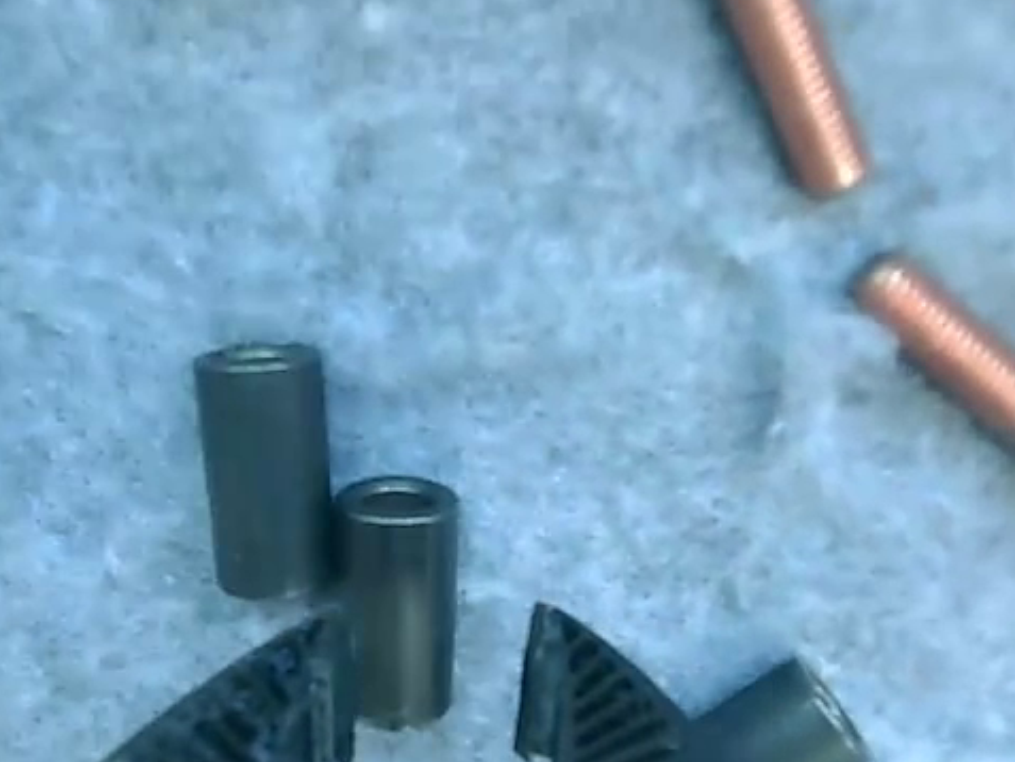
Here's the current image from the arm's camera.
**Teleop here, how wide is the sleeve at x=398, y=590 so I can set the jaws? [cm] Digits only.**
1.6

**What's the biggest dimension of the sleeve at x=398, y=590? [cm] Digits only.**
3.8

